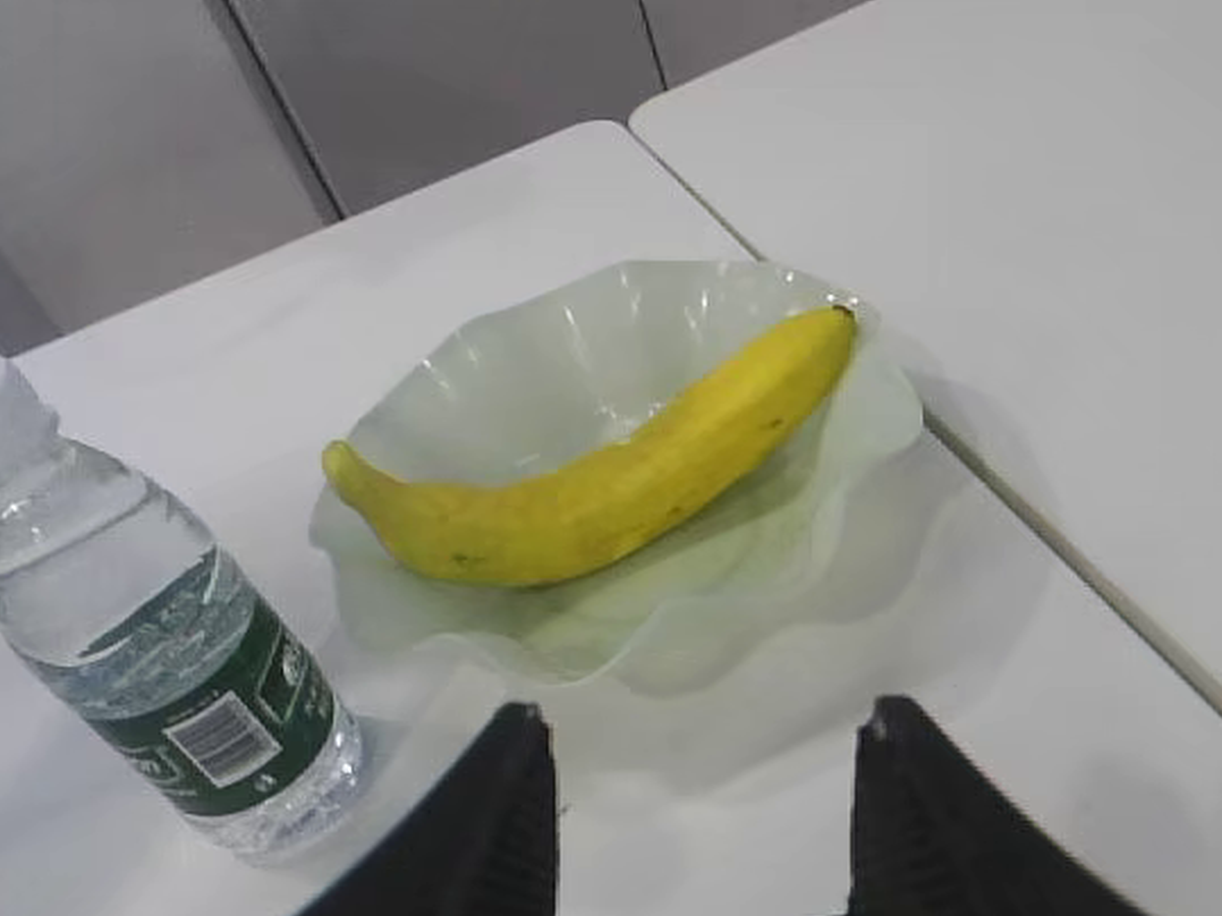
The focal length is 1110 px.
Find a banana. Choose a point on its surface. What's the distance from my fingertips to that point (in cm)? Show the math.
Where the fingertips would meet: pixel (697, 732), depth ~ 12.1 cm
Banana: pixel (558, 524), depth ~ 40.6 cm
Ahead = object depth - fingertip depth = 40.6 - 12.1 = 28.5 cm
Right of the fingertips ~ -5.3 cm
Down from the fingertips ~ -1.6 cm
Distance = sqrt(ahead**2 + right**2 + down**2) = sqrt(28.5**2 + (-5.3)**2 + (-1.6)**2) = 29.0 cm
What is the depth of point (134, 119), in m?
1.104
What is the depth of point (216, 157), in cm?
115.2
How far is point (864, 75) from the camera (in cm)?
69.0
